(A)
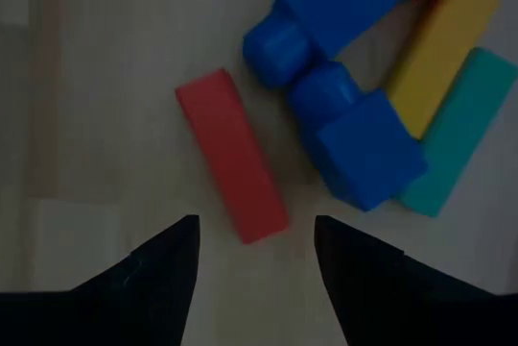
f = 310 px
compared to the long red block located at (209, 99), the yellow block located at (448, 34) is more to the right in this shot.
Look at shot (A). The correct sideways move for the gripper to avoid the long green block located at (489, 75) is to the left.
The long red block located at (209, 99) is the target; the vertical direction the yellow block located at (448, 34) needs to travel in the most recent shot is down.
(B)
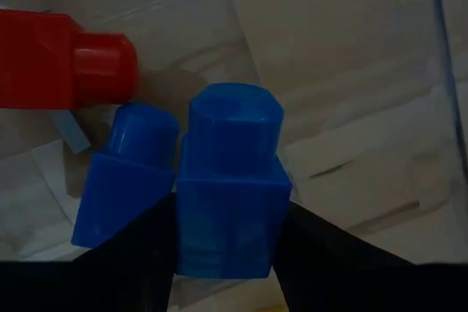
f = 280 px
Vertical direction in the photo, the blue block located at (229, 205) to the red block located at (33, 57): up.
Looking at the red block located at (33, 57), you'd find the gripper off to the right in this shot.
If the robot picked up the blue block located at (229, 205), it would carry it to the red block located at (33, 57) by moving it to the left in the frame.
